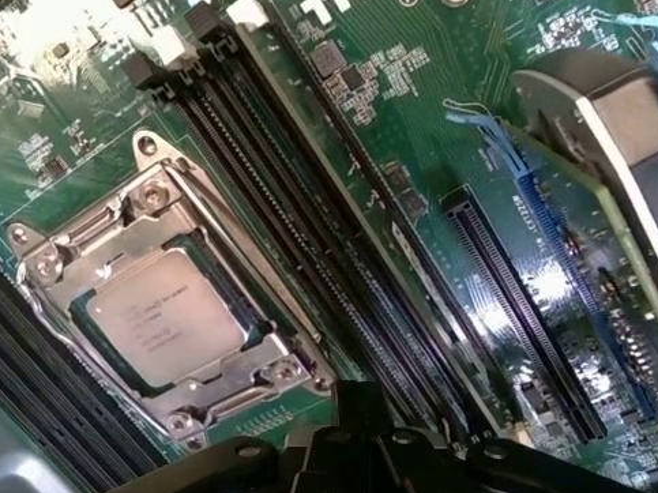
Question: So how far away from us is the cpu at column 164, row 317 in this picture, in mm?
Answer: 169 mm

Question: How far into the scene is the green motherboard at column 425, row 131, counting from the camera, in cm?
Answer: 14.7 cm

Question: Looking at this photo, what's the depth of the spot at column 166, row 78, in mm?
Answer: 135 mm

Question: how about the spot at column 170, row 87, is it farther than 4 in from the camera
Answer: yes

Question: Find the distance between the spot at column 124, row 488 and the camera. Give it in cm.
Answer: 8.8 cm

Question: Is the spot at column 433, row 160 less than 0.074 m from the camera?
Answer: no

